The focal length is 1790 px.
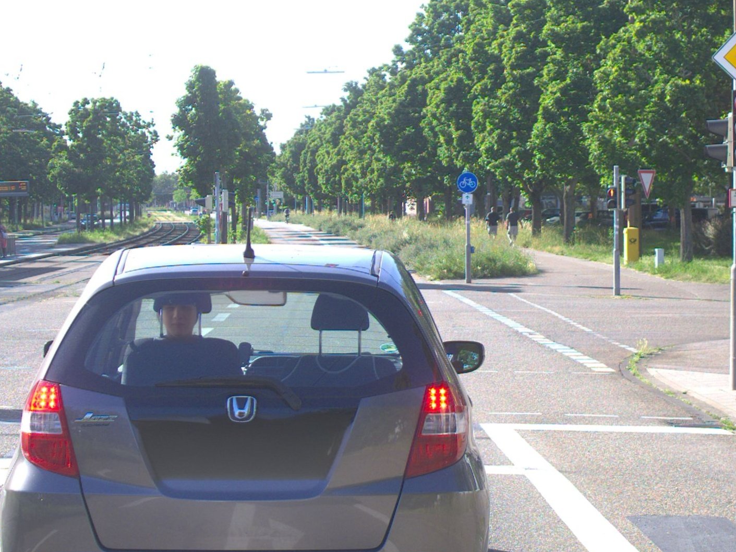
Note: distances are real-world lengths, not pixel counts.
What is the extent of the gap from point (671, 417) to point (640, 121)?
129ft

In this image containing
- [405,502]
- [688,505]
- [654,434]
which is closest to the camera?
[405,502]

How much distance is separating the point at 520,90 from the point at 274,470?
70668mm

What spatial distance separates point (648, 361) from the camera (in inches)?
922

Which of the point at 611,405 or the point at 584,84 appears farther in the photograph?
the point at 584,84

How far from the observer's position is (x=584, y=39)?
6515 centimetres

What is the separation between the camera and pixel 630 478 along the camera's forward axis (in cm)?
1198

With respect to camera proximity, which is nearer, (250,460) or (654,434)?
(250,460)

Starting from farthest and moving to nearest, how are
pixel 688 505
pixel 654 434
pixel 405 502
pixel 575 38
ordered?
pixel 575 38
pixel 654 434
pixel 688 505
pixel 405 502

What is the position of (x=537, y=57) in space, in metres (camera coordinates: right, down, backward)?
(7.25, -9.27, -76.40)

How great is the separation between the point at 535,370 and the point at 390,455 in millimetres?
16182

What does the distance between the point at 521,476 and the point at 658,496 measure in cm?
116

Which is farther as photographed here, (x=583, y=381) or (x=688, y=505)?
(x=583, y=381)

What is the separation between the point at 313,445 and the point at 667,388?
1456 cm

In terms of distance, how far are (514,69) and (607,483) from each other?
66982 mm

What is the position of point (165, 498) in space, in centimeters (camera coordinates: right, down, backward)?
(-64, 70, -568)

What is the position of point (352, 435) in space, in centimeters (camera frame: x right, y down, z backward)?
(-5, 51, -577)

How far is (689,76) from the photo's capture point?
5487 centimetres

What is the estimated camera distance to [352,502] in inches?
226

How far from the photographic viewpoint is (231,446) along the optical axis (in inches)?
225

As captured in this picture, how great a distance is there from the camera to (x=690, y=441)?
1453 cm

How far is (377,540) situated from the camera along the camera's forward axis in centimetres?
572

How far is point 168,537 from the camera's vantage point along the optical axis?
5.69 m
